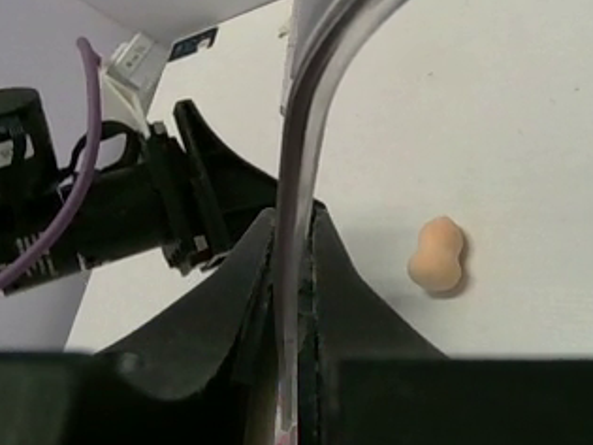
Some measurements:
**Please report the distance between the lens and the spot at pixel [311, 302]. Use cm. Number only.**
10.3

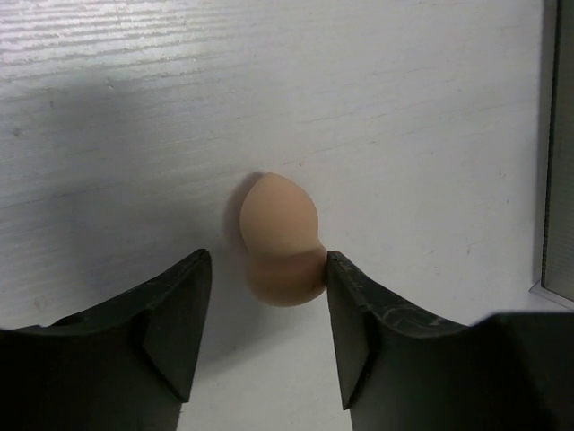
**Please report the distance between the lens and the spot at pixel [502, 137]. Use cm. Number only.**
23.0

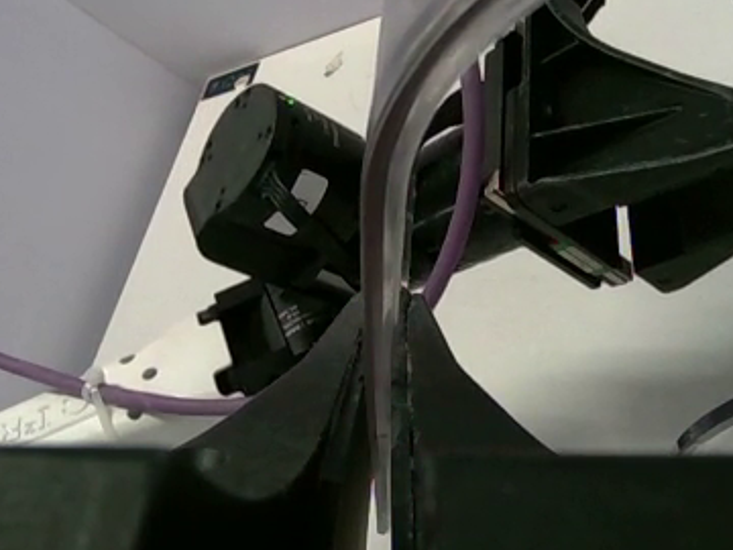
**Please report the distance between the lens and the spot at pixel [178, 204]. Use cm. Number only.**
97.1

